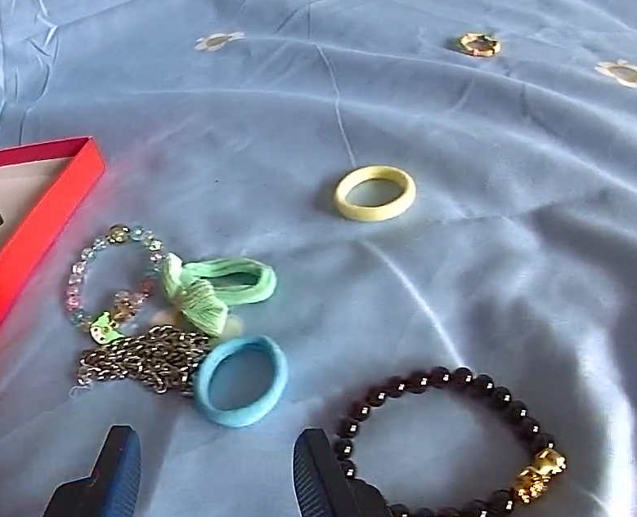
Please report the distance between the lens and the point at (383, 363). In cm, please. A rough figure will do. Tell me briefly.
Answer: Somewhere near 17 cm.
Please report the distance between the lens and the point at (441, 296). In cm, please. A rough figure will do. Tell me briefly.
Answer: Somewhere near 19 cm.
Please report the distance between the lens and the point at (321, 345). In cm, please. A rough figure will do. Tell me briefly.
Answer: Somewhere near 18 cm.
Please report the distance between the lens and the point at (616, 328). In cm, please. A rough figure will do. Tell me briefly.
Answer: Somewhere near 16 cm.
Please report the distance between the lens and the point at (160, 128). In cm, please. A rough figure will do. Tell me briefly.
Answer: Somewhere near 32 cm.
